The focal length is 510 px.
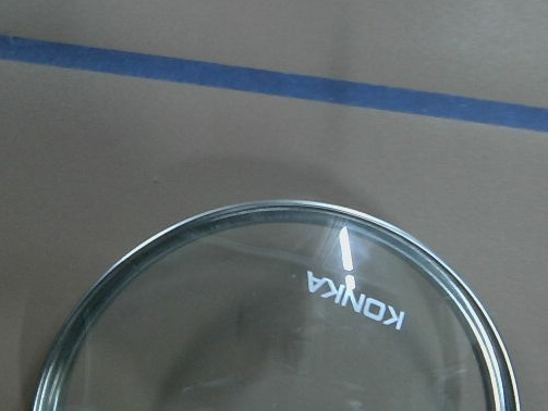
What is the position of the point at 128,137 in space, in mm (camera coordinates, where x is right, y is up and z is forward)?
(-60, 28, 208)

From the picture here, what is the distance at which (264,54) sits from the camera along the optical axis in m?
0.21

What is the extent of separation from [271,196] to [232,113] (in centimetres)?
3.8

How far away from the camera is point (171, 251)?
20.4 centimetres

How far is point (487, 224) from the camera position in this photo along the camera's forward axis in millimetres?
213

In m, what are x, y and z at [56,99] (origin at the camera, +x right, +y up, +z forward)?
(-0.089, 0.044, 0.207)

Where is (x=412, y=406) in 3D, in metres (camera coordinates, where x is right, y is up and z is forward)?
(0.056, -0.081, 0.205)

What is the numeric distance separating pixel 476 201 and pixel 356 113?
6.2cm

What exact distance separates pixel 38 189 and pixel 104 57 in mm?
61

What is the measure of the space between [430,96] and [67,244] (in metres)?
0.16

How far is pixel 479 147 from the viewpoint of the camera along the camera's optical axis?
214 mm

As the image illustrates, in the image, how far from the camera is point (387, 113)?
0.697 feet

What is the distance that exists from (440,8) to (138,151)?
139mm

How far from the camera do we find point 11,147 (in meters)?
0.21

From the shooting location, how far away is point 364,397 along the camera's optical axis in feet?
0.67

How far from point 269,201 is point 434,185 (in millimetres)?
69

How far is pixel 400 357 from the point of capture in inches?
8.07

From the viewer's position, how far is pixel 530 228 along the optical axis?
0.702 feet
